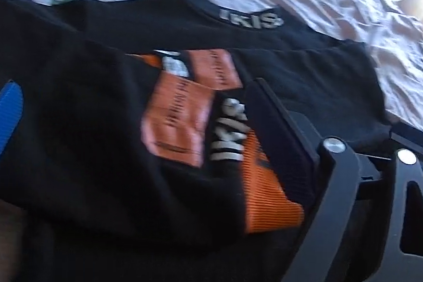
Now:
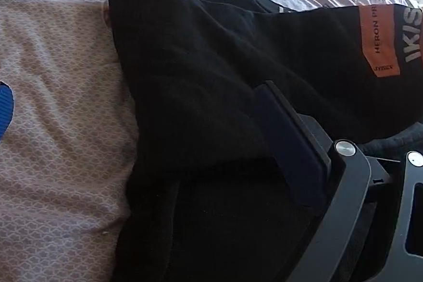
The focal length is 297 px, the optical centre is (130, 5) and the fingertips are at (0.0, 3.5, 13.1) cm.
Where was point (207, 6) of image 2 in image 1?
[143, 12]
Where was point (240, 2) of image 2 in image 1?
[175, 6]
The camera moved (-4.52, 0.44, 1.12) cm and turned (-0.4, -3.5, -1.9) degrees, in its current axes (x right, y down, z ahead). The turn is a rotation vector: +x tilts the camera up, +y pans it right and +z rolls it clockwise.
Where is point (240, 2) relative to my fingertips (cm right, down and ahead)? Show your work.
Same point in image 1: (175, 6)
Lens distortion: too large to triangulate
Depth ≈ 27.8 cm
Right of the camera ≈ 10.8 cm
Down from the camera ≈ -0.3 cm
From the fingertips = (right, down, depth) - fingertips = (10.8, -0.3, 27.8) - (0.0, 3.5, 13.1) = (10.8, -3.8, 14.7) cm
Is that point where the fingertips would close? no
